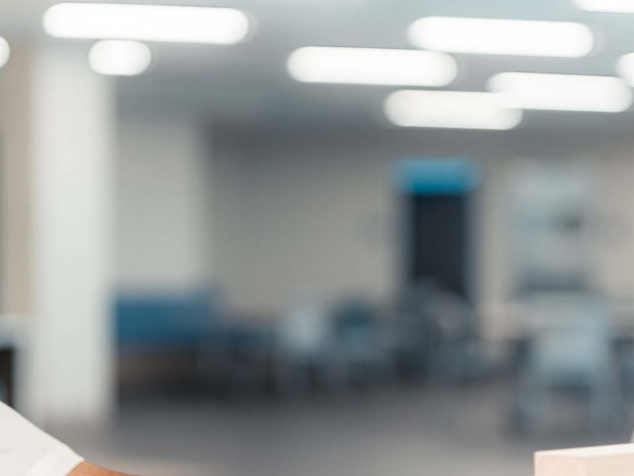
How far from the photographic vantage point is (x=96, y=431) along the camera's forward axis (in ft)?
36.3

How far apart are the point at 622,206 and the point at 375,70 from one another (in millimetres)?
7414

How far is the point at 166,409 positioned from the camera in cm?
1306

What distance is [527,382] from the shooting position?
1140cm

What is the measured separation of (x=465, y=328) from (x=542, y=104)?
2.57 meters

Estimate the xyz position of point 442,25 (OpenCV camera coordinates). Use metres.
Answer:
(0.91, -1.54, 10.70)

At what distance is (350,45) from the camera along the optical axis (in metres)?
11.8

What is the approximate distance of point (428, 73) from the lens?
43.8 feet

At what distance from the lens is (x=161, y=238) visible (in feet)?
55.5

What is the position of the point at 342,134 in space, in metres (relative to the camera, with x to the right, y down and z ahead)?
(0.34, -1.37, 19.43)

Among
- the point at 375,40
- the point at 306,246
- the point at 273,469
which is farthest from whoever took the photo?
the point at 306,246

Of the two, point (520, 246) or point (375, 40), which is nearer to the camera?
point (375, 40)

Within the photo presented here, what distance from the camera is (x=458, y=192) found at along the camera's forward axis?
20.2 meters

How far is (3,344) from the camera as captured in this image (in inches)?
445

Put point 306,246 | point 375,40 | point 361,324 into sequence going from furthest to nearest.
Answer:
point 306,246 → point 361,324 → point 375,40

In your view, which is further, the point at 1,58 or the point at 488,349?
the point at 488,349

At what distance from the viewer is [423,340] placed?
656 inches

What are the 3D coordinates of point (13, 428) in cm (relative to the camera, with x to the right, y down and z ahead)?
(-40, 25, 190)

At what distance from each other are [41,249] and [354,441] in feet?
9.88

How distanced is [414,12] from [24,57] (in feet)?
11.1

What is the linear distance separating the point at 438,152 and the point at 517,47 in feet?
25.7

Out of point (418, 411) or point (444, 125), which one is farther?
point (444, 125)

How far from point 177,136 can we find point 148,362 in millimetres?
2644
